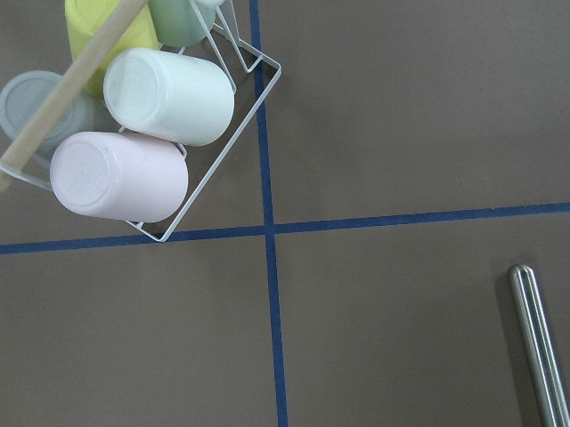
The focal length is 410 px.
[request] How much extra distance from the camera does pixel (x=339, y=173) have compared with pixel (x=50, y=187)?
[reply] 0.129 m
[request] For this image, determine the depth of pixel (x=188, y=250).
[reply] 0.433 m
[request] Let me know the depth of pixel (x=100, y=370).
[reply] 0.419 m
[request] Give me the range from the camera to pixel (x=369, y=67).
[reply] 0.455 m
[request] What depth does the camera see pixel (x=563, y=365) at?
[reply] 0.411 m
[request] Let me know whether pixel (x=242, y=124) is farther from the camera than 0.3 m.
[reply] Yes
